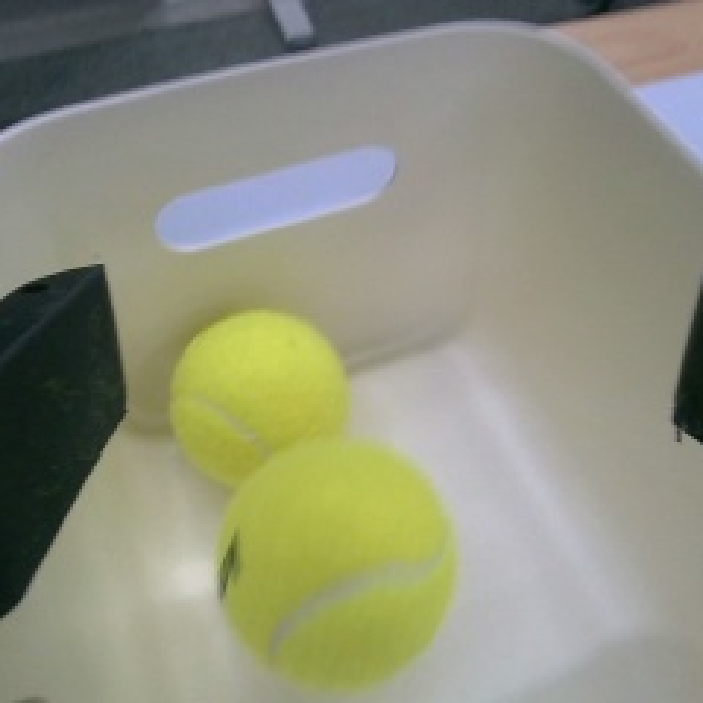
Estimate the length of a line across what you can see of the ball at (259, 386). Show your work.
Real size ≈ 6.7 cm
Opposite edges: (174, 429), (334, 349)
Size in pixels = √((334 − 174)² + (429 − 349)²) = 179 px
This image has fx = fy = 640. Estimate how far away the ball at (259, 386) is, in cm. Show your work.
Distance = focal length × real size ÷ size in pixels = 640 × 6.7 ÷ 179 = 24.0 cm
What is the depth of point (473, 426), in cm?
27.5
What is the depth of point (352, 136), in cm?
20.2
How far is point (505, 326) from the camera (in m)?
0.27
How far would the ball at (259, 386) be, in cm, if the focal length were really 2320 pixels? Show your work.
Distance = focal length × real size ÷ size in pixels = 2320 × 6.7 ÷ 179 = 86.8 cm
